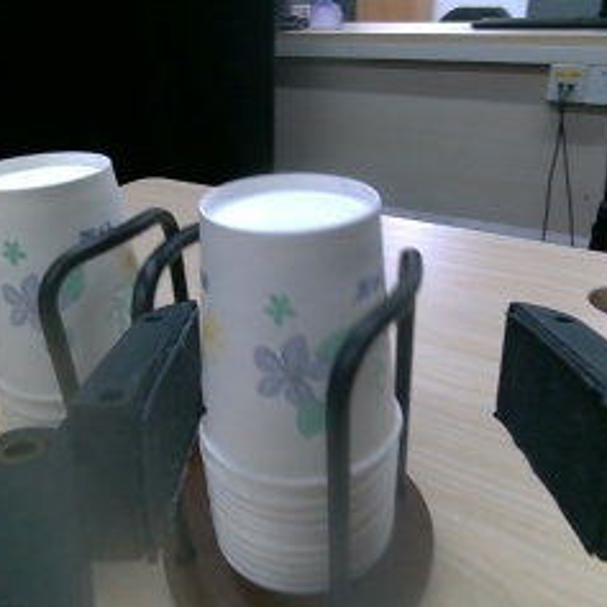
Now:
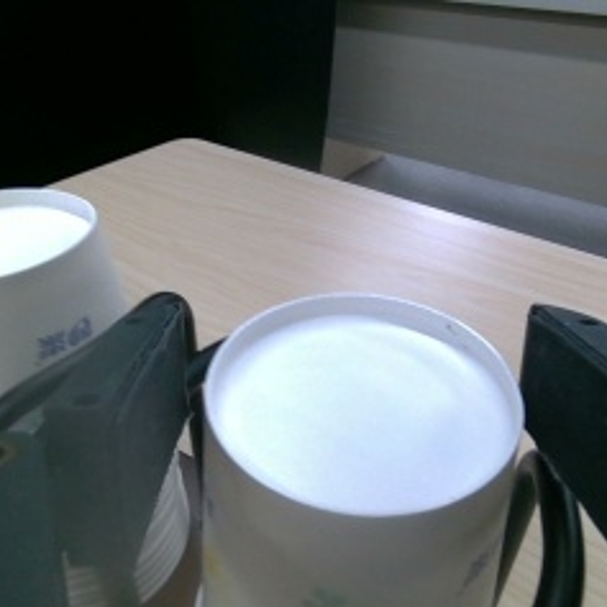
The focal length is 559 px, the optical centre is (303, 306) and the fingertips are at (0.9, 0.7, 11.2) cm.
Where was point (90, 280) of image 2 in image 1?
[108, 199]
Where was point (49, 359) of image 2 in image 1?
[87, 243]
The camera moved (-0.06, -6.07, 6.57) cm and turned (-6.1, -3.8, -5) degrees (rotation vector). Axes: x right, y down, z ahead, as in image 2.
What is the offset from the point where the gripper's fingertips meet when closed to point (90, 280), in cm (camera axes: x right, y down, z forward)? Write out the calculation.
Match in image 1: (108, 199)
Lens distortion: small
Without the rotation = (108, 199) rotated by (6.1, 3.8, 5) degrees = (157, 123)
Parallax in y = 123 - 280 = -157 px
Pixels from centre = 123 - 306 = -183 px
Depth = (focal length · move down - pixels from centre · move ahead) / parallax = (559 · (-6.07) - (-183) · 6.57) / (-157) = (-3393.13 - (-1202.31)) / (-157) = -2190.82 / (-157) = 14.0 cm
Right of the camera = (x - centre x) · depth / focal length = (90 - 303) · 14.0 / 559 = -5.3 cm
Down from the camera = (y - centre y) · depth / focal length = (280 - 306) · 14.0 / 559 = -0.7 cm
From the fingertips = (right, down, depth) - fingertips = (-5.3, -0.7, 14.0) - (0.9, 0.7, 11.2) = (-6.2, -1.4, 2.8) cm
Is that point where the fingertips would close? no
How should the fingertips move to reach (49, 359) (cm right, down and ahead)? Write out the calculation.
Match in image 1: (87, 243)
Lens distortion: small
Without the rotation = (87, 243) rotated by (6.1, 3.8, 5) degrees = (134, 167)
Parallax in y = 167 - 359 = -192 px
Pixels from centre = 167 - 306 = -139 px
Depth = (focal length · move down - pixels from centre · move ahead) / parallax = (559 · (-6.07) - (-139) · 6.57) / (-192) = (-3393.13 - (-913.23)) / (-192) = -2479.9 / (-192) = 12.9 cm
Right of the camera = (x - centre x) · depth / focal length = (49 - 303) · 12.9 / 559 = -5.9 cm
Down from the camera = (y - centre y) · depth / focal length = (359 - 306) · 12.9 / 559 = 1.2 cm
From the fingertips = (right, down, depth) - fingertips = (-5.9, 1.2, 12.9) - (0.9, 0.7, 11.2) = (-6.8, 0.5, 1.7) cm
Is that point where the fingertips would close? no
